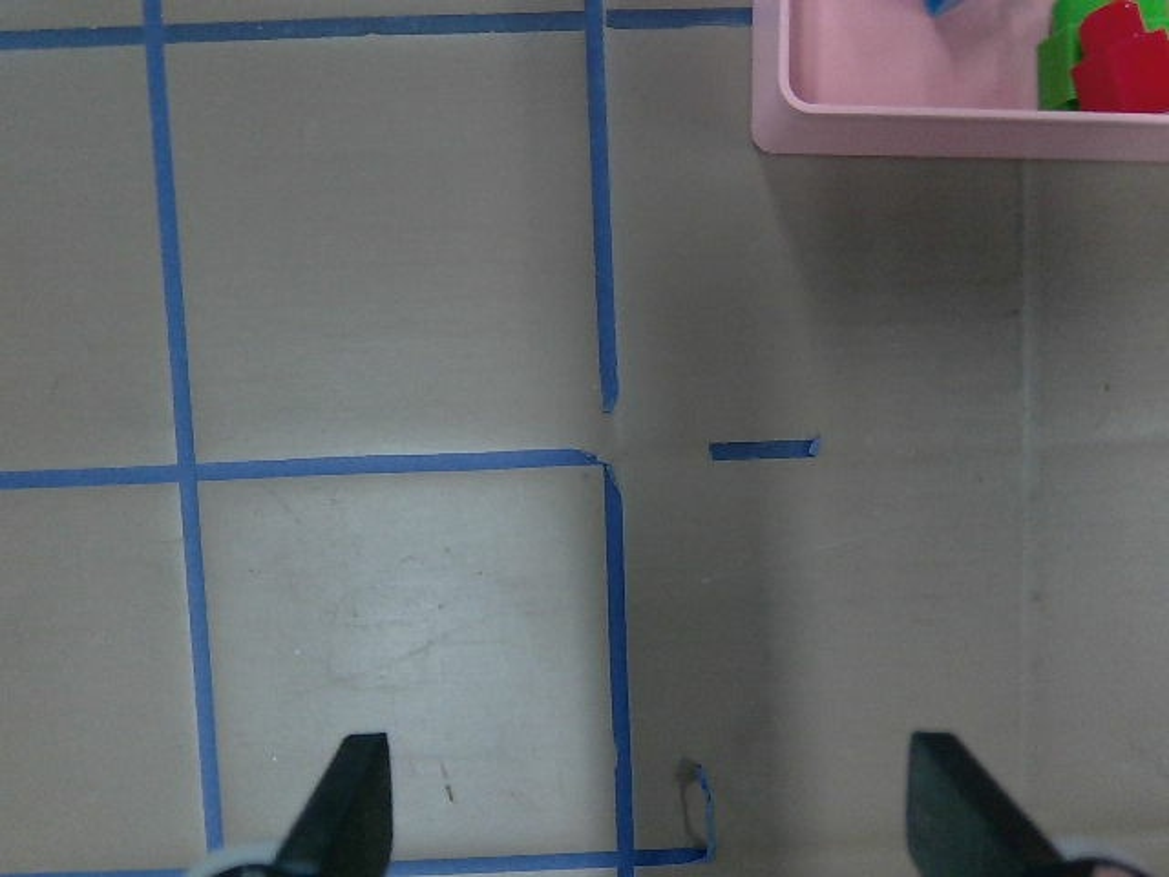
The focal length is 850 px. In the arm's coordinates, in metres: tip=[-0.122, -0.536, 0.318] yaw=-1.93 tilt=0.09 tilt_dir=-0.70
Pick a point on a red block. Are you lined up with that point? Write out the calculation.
Red block: at (1122, 73)
Going straight down, the gripper lands at: (599, 525)
Error right in the image ≈ 0.260 m
Error up in the image ≈ 0.226 m
Image right, in the arm's axes = (cos(yaw), sin(yaw)) = (cos(-1.93), sin(-1.93)) = (-0.352, -0.936)
Image up, in the arm's axes = (-sin(yaw), cos(yaw)) = (0.936, -0.352)
Move = error right × image right + error up × image up = 0.260 × (-0.352, -0.936) + 0.226 × (0.936, -0.352) = (0.120, -0.323) m
New position = tip + move = (-0.122, -0.536) + (0.120, -0.323) = (-0.002, -0.859) m
Length of the move = √(0.120² + (-0.323)²) = 0.345 m
Lined up (within 0.02 m)? 0.345 ≥ 0.02, so no
